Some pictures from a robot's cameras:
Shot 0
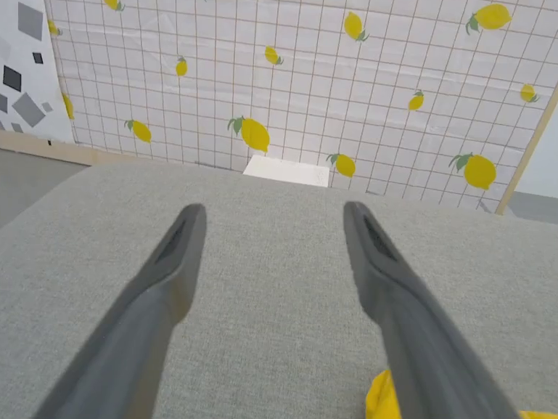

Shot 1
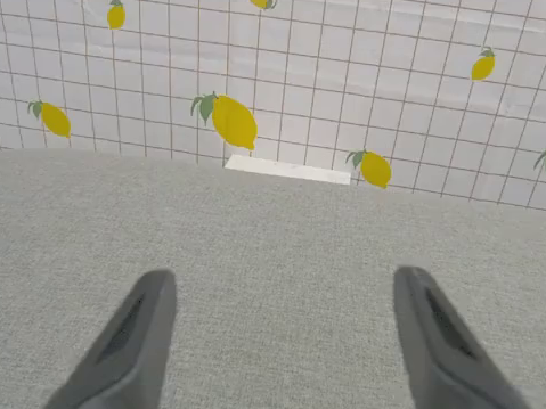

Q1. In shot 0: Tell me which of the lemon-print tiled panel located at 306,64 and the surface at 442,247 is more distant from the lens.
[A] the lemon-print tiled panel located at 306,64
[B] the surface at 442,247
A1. [A]

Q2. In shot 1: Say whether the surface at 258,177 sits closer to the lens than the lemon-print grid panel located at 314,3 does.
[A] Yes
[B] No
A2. [A]

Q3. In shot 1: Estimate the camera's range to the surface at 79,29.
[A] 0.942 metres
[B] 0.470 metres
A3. [A]

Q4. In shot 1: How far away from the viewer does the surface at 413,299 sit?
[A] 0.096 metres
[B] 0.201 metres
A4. [A]

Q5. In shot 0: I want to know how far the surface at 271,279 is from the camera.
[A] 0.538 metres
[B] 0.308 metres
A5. [B]

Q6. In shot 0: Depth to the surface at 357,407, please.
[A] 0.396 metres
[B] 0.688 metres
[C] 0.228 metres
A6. [C]

